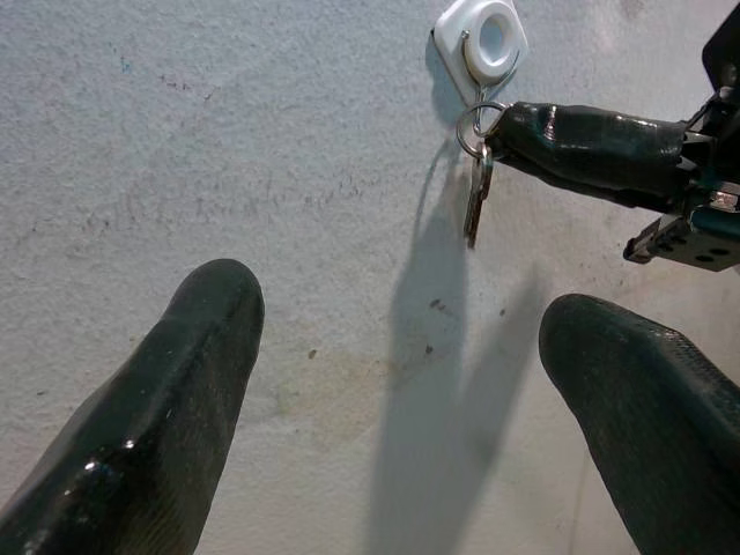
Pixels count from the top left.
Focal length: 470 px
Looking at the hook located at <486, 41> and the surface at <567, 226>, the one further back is the surface at <567, 226>.
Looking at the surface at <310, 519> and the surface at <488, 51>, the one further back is the surface at <310, 519>.
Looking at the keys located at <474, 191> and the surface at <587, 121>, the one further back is the keys located at <474, 191>.
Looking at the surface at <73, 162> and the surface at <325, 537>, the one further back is the surface at <325, 537>.
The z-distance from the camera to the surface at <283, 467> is two hundred eighteen millimetres.
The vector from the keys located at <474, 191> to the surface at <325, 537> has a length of one hundred ninety-six millimetres.
